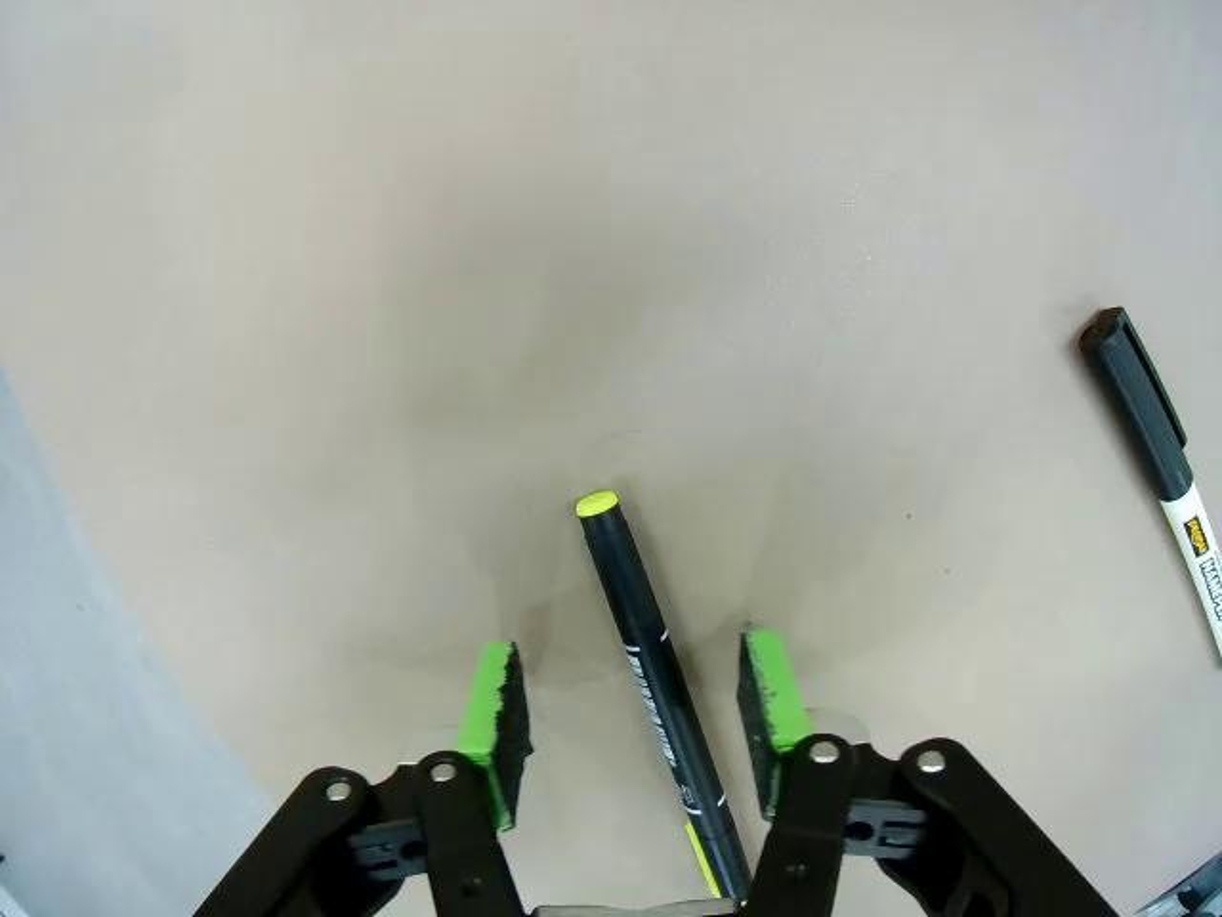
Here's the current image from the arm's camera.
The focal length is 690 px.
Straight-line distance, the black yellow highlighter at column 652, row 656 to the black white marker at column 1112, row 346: 0.125 meters.
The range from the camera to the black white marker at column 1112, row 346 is 0.122 meters.
